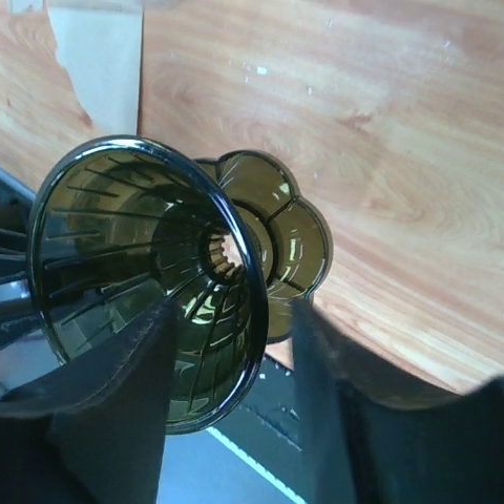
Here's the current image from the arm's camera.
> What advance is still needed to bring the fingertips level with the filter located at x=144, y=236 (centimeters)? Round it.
About 5 cm
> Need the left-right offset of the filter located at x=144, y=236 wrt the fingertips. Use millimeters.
Left 34 mm
